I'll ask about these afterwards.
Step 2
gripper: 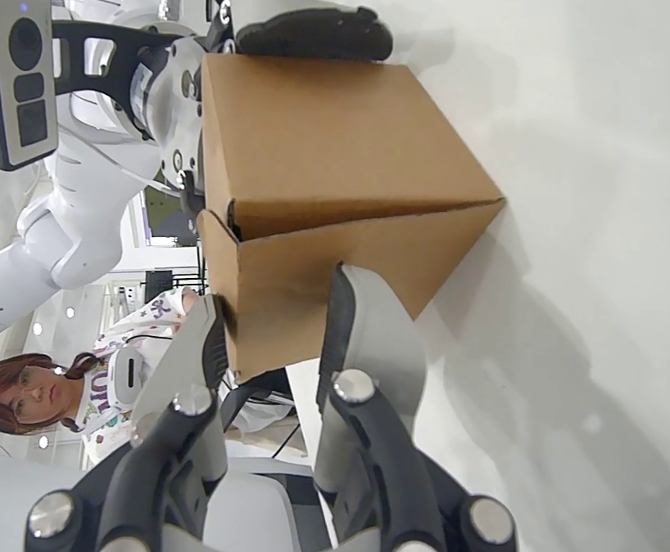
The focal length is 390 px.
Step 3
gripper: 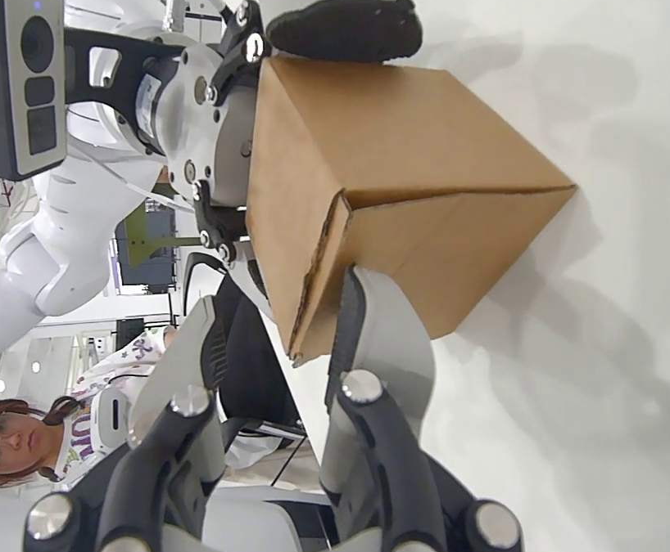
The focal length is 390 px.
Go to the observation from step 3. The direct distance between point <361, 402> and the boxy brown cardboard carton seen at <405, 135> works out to 82 millimetres.
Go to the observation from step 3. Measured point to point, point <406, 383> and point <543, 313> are 75 millimetres apart.
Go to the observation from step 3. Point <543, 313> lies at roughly 139 millimetres from the camera.
